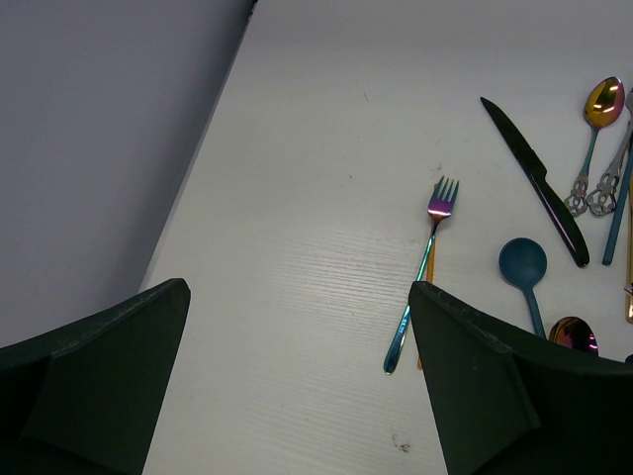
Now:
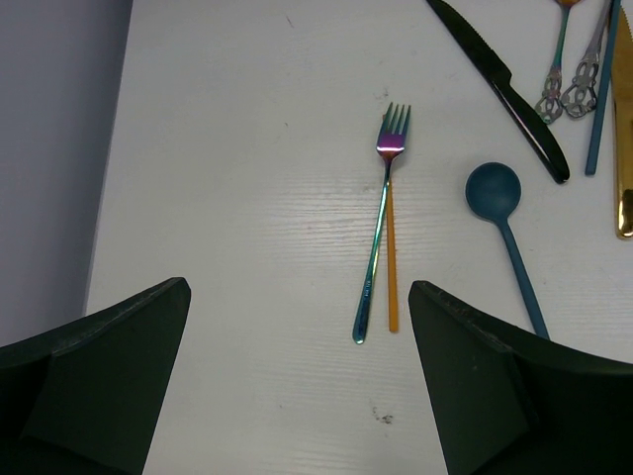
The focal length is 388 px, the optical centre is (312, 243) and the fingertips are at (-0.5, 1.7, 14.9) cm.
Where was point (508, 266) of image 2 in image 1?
[530, 328]
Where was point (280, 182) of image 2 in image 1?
[337, 223]
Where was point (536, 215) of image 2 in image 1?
[558, 289]
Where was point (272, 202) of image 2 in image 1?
[328, 238]
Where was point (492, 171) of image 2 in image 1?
[523, 246]
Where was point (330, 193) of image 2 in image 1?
[381, 240]
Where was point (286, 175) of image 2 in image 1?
[343, 218]
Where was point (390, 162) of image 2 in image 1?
[437, 223]
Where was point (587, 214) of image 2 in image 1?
[601, 296]
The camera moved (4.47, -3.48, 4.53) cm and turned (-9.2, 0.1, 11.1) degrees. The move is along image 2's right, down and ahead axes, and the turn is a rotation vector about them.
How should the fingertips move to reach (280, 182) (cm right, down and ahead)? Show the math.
In image 1: (337, 223)
Lens distortion: small
Corrected for the turn = (337, 223) rotated by (9.2, -0.1, -11.1) degrees = (326, 155)
Shift in x = 326 - 280 = 46 px
Pixels from centre = 326 - 312 = 14 px
Depth = (focal length * move right - pixels from centre * move ahead) / shift = (388 * 4.47 - 14 * 4.53) / 46 = (1734.36 - 63.42) / 46 = 1670.94 / 46 = 36.3 cm
Right of the camera = (x - centre x) * depth / focal length = (280 - 312) * 36.3 / 388 = -3.0 cm
Down from the camera = (y - centre y) * depth / focal length = (182 - 243) * 36.3 / 388 = -5.7 cm
From the fingertips = (right, down, depth) - fingertips = (-3.0, -5.7, 36.3) - (-0.5, 1.7, 14.9) = (-2.5, -7.4, 21.4) cm
If I closed now, would that point be between the fingertips? no
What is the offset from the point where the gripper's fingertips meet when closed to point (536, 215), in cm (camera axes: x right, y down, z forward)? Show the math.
In image 1: (558, 289)
Lens distortion: small
Corrected for the turn = (558, 289) rotated by (9.2, -0.1, -11.1) degrees = (556, 179)
Shift in y = 179 - 215 = -36 px
Pixels from centre = 179 - 243 = -64 px
Depth = (focal length * move down - pixels from centre * move ahead) / shift = (388 * (-3.48) - (-64) * 4.53) / (-36) = (-1350.24 - (-289.92)) / (-36) = -1060.32 / (-36) = 29.5 cm
Right of the camera: about 17.3 cm
Down from the camera: about -2.2 cm
From the fingertips = (right, down, depth) - fingertips = (17.3, -2.2, 29.5) - (-0.5, 1.7, 14.9) = (17.8, -3.9, 14.6) cm
If I closed now, would that point be between the fingertips? no
